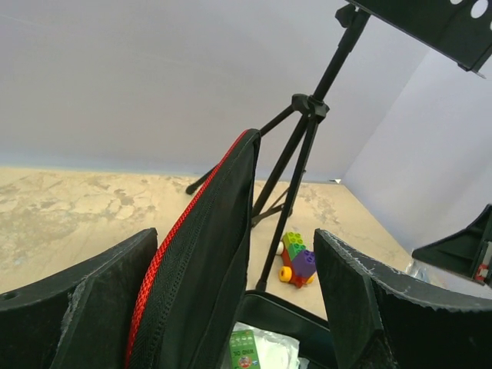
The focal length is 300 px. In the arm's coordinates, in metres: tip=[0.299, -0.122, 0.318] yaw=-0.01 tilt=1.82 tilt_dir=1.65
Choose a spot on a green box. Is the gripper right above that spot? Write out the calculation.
Green box: at (243, 351)
Where the gripper would land: below the picture
Error right in the picture ~ 0.099 m
Error up in the picture ~ 0.088 m
Picture right, in the arm's axes = (cos(yaw), sin(yaw)) = (cos(-0.01), sin(-0.01)) = (1.000, -0.010)
Picture up, in the arm's axes = (-sin(yaw), cos(yaw)) = (0.010, 1.000)
Move = error right * picture right + error up * picture up = 0.099 * (1.000, -0.010) + 0.088 * (0.010, 1.000) = (0.100, 0.087) m
Goal = tip + move = (0.299, -0.122) + (0.100, 0.087) = (0.399, -0.035) m
Distance to move = sqrt(0.100**2 + 0.087**2) = 0.133 m
Lined up (within 0.02 m)? 0.133 >= 0.02, so no
